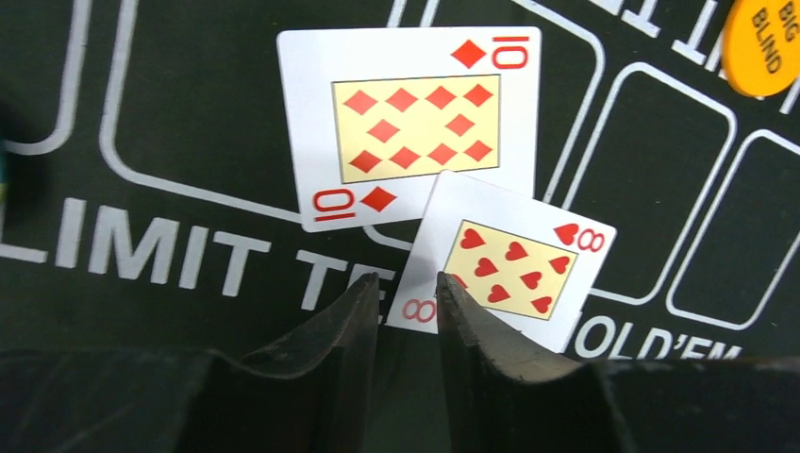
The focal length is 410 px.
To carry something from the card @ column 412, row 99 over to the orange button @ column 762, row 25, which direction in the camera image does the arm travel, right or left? Right
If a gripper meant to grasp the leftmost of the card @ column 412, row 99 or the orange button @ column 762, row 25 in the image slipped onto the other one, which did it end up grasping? The orange button
